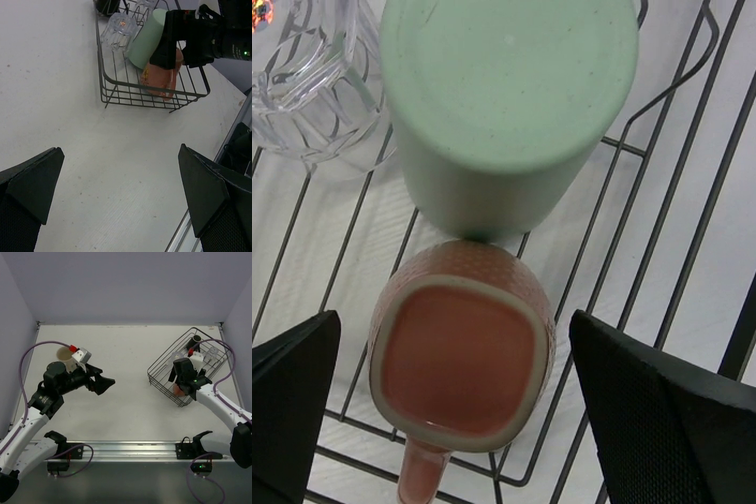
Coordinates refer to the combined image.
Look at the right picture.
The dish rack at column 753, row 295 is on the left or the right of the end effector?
right

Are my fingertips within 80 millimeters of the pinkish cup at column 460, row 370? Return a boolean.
true

